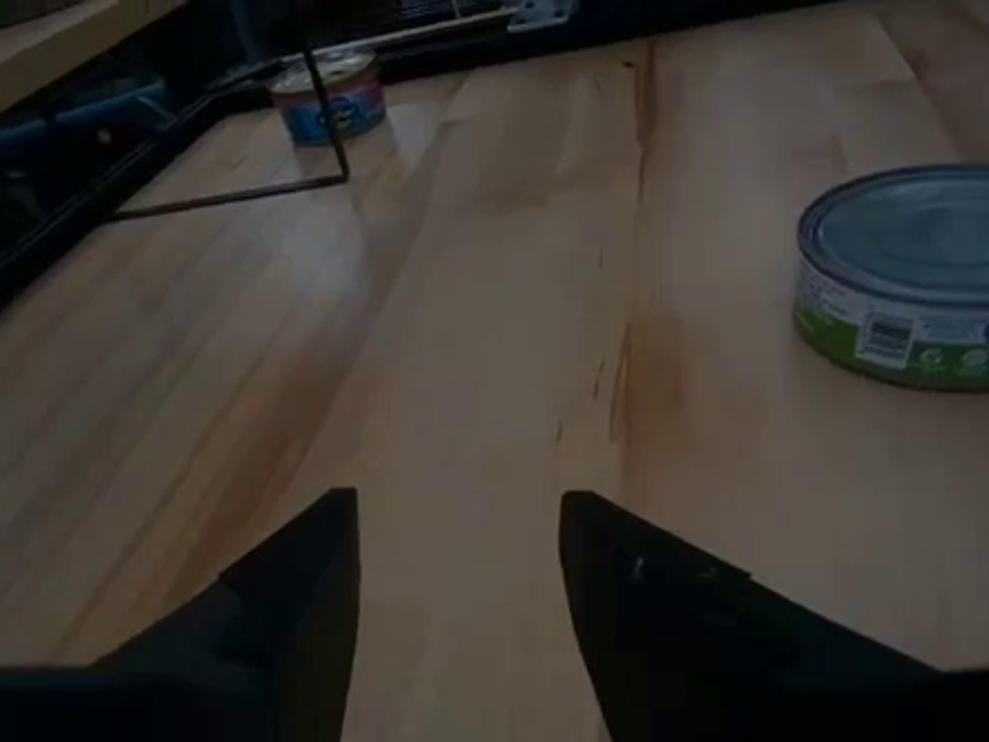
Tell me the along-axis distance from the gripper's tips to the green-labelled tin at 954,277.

4.2 inches

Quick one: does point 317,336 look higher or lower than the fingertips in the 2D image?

Higher

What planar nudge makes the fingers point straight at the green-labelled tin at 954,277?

Right 5.8 inches, up 0.8 inches

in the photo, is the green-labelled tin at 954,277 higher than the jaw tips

Yes

